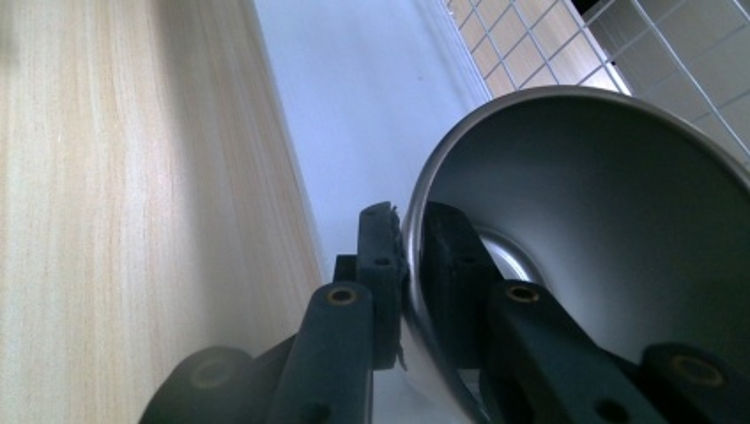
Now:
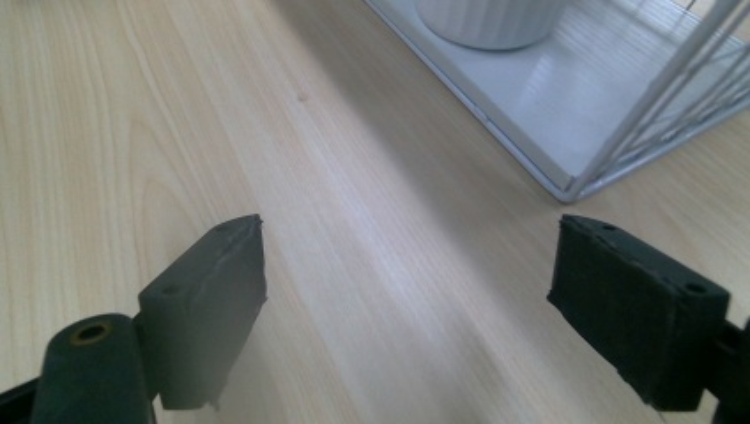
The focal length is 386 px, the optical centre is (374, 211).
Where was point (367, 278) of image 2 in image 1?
out of view
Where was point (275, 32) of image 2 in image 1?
[166, 253]
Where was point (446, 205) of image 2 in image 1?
out of view
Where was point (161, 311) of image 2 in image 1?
on the gripper
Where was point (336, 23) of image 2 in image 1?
[259, 257]
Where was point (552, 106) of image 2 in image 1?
out of view
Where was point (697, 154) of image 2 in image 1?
out of view
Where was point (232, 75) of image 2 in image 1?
[65, 338]
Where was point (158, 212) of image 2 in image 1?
out of view
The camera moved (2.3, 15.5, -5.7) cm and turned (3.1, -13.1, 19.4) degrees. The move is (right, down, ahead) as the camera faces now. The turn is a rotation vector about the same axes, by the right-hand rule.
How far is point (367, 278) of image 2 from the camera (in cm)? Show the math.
Same point in image 1: out of view, so can't triangulate
Estimated depth ≈ 14.7 cm
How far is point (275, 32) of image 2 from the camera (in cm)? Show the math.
Same point in image 1: (166, 253)
Lens distortion: small
Without the rotation = (166, 253) rotated by (-3.1, 13.1, -19.4) degrees = (292, 318)
Shift in y = 318 - 32 = 286 px
Pixels from centre = 318 - 211 = 107 px
Depth = (focal length × move down - pixels from centre × move ahead) / shift = (386 × 15.5 - 107 × (-5.7)) / 286 = (5983 - (-609.9)) / 286 = 6592.9 / 286 = 23.1 cm
